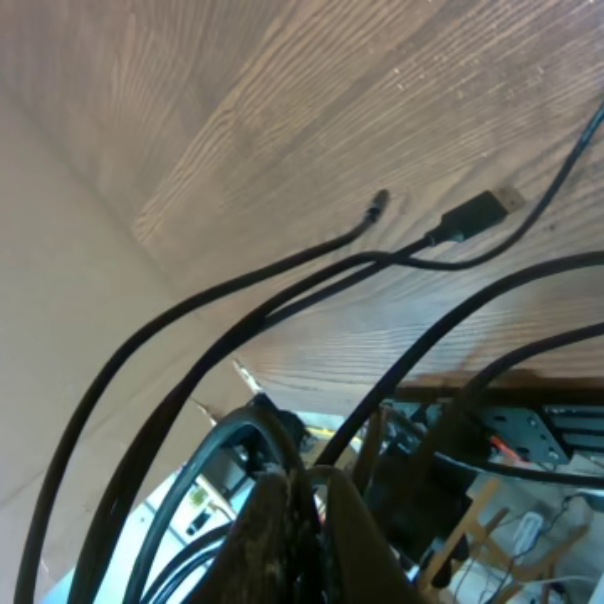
Approach-axis distance from fingertips to the small black plug at (480, 212), please.
A: 19.9 cm B: 30.0 cm
Answer:
B
Camera view: the small black plug at (480, 212) left or right of the gripper?
A: left B: right
Answer:
B
